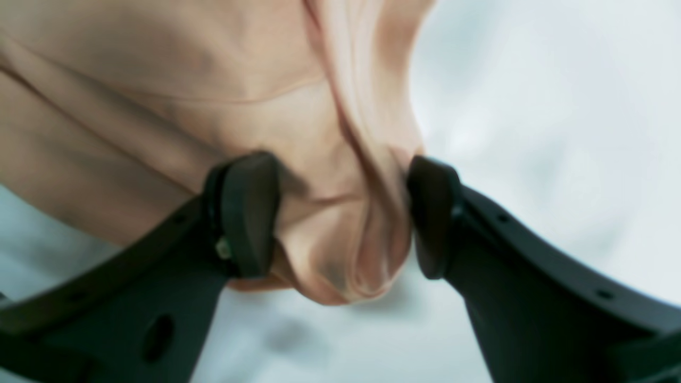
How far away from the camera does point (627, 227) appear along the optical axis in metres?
0.126

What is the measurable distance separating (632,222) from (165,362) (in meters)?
0.179

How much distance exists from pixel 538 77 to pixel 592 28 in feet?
0.087

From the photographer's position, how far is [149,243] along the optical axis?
2.65 inches

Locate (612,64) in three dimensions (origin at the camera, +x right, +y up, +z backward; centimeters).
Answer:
(10.8, 5.1, -11.4)

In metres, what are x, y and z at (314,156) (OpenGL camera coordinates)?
(-0.010, 0.013, -0.110)

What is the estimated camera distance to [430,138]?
0.407 feet

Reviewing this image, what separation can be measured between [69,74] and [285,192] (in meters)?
0.087

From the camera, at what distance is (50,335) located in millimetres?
43

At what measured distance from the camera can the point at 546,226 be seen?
0.128 m

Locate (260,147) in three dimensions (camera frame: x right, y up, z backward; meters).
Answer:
(-0.030, 0.016, -0.109)

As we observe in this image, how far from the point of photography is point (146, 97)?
4.13 inches

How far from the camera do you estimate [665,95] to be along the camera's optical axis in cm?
11.6

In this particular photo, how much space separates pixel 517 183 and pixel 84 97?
6.78 inches

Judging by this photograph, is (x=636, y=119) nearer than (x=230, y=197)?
No

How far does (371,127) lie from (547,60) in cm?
7.7

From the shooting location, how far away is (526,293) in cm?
6.0

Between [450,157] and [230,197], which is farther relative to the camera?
[450,157]

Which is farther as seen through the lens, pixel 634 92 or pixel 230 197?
pixel 634 92

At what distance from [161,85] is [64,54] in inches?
1.39

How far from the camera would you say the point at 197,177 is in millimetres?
112
